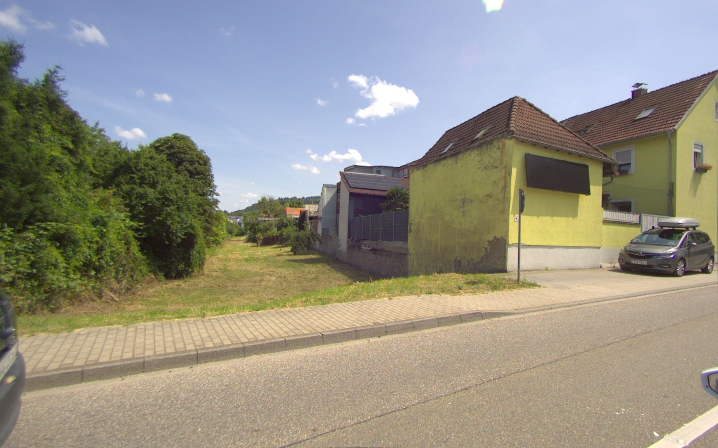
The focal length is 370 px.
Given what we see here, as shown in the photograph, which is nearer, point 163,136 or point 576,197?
point 576,197

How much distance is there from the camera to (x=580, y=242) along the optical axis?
14300 millimetres

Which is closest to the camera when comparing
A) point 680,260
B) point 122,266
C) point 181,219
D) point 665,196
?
point 680,260

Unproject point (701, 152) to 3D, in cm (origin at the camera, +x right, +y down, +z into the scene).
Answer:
(1731, -363, 1875)

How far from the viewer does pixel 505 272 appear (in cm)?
1071

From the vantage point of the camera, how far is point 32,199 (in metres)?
10.7

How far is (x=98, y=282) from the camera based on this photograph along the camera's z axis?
12.8m

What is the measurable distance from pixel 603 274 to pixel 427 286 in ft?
23.6

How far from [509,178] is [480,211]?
177 centimetres

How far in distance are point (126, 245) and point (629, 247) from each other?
768 inches

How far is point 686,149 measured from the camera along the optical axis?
59.2 ft

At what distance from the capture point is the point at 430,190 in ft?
58.3

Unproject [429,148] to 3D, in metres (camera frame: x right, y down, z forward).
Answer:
(3.79, -4.22, 20.64)

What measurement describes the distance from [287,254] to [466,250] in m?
30.7

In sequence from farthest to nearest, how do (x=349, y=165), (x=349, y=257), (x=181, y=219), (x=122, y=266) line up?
(x=349, y=165) → (x=349, y=257) → (x=181, y=219) → (x=122, y=266)

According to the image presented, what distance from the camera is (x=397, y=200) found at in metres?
33.6

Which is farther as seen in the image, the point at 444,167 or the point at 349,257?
the point at 349,257

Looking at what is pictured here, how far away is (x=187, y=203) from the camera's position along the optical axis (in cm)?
2444

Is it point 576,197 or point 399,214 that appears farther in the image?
point 399,214

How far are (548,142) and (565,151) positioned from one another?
51.6 inches

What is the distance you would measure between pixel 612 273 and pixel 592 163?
15.6ft

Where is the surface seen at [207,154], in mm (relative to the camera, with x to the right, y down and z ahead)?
(-15558, -7012, 37149)

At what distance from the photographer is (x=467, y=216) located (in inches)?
575
